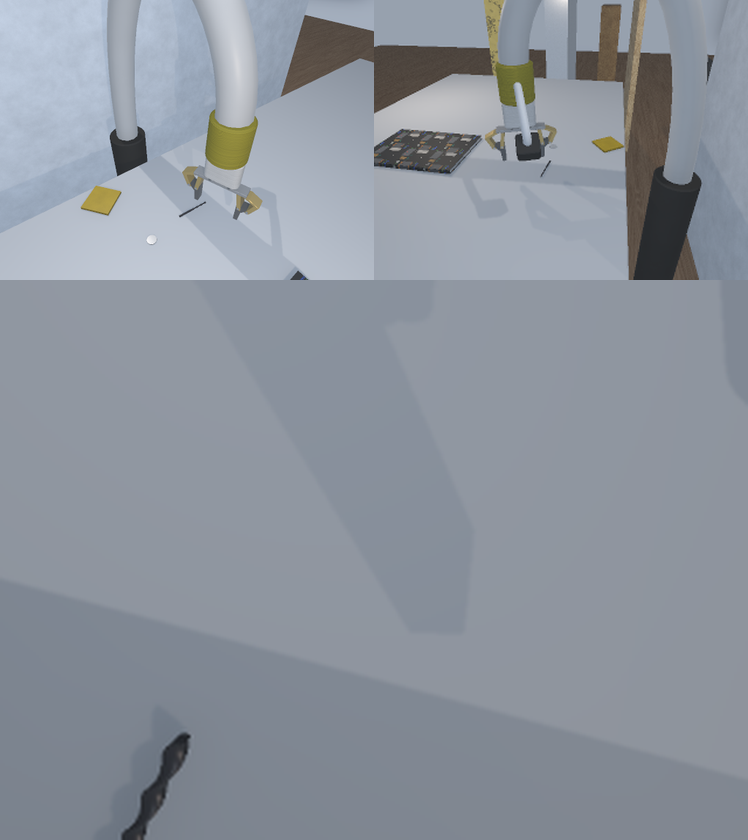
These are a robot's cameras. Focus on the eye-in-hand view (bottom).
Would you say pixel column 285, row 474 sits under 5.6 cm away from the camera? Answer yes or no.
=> no
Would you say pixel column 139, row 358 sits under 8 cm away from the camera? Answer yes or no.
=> no
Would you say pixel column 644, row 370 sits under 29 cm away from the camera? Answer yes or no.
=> yes
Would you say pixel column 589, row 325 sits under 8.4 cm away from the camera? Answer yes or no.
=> no
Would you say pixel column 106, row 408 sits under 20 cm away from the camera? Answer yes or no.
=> yes
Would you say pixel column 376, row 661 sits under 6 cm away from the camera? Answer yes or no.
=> no
